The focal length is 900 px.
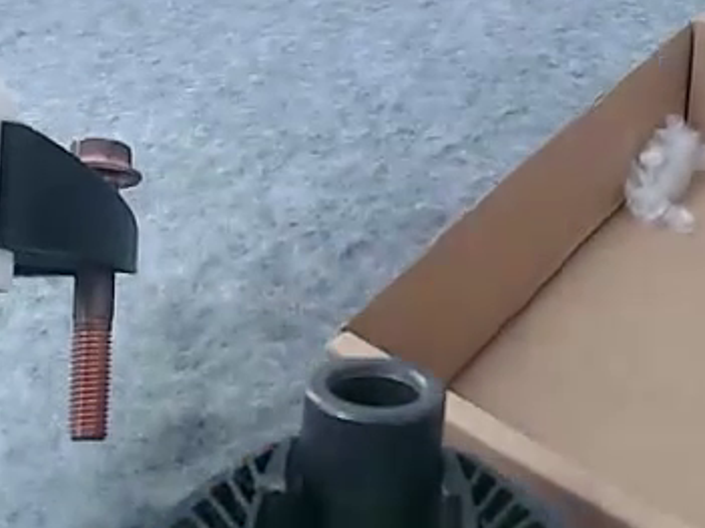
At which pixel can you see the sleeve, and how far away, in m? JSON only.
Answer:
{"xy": [366, 506], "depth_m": 0.113}

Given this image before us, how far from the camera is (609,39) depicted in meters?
0.371

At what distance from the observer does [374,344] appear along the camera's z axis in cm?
19.8

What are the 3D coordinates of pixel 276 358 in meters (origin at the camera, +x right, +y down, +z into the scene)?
(-0.021, 0.026, 0.250)

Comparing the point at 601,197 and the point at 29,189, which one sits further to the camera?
the point at 601,197

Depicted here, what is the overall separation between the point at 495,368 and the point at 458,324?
0.58 inches

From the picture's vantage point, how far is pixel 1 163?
0.554 feet

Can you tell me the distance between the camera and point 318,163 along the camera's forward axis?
340mm

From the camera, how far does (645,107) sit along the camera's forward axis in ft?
0.821

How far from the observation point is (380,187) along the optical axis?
1.037 ft

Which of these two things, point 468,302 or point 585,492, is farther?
point 468,302

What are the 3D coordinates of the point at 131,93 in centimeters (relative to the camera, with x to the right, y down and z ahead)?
(-10.2, -7.9, 43.1)

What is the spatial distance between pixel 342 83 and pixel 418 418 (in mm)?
298

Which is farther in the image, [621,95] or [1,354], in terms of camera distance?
[1,354]

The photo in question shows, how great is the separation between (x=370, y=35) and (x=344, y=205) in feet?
0.483

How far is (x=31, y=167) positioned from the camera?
175mm

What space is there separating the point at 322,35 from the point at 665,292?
259 mm

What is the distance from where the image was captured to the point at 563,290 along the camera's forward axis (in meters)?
0.239
